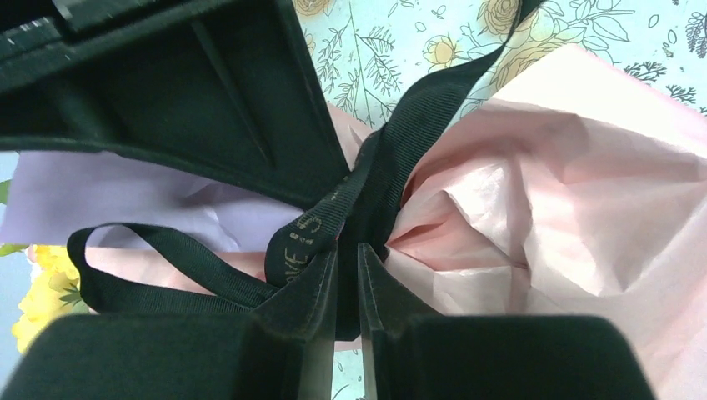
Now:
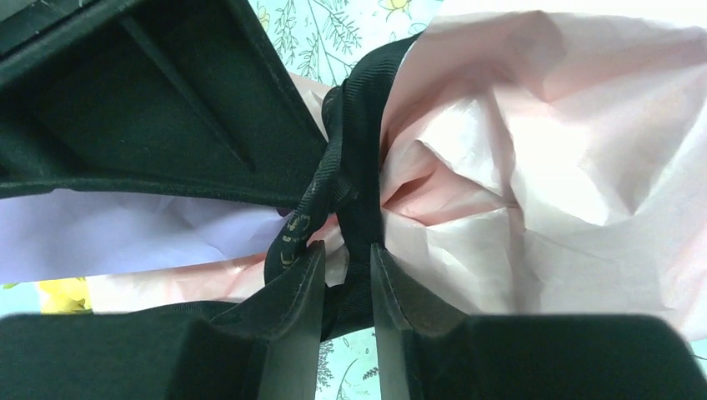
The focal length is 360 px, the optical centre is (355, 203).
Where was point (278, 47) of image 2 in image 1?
[320, 74]
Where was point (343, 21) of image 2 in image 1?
[387, 64]
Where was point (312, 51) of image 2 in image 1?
[351, 85]
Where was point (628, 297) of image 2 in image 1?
hidden
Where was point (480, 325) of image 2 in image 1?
on the gripper
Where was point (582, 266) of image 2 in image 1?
hidden
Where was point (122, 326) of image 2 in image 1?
on the gripper
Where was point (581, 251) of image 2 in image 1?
hidden
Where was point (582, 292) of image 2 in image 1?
hidden
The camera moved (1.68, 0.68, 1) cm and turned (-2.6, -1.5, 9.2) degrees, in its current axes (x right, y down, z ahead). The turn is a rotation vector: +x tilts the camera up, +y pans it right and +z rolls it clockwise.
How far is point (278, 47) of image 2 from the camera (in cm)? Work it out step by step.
Same point in image 1: (320, 74)
Lens distortion: small
Corrected for the turn = (320, 74) rotated by (2.6, 1.5, -9.2) degrees = (307, 62)
Parallax in x = 307 - 278 = 29 px
Pixels from centre = 307 - 355 = -48 px
Depth = (focal length × move right - pixels from centre × move ahead) / parallax = (360 × 1.68 - (-48) × 1) / 29 = (604.8 - (-48)) / 29 = 652.8 / 29 = 22.5 cm
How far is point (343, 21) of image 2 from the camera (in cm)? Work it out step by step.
Same point in image 1: (387, 64)
Lens distortion: small
Corrected for the turn = (387, 64) rotated by (2.6, 1.5, -9.2) degrees = (373, 40)
Parallax in x = 373 - 343 = 30 px
Pixels from centre = 373 - 355 = 18 px
Depth = (focal length × move right - pixels from centre × move ahead) / parallax = (360 × 1.68 - 18 × 1) / 30 = (604.8 - 18) / 30 = 586.8 / 30 = 19.6 cm
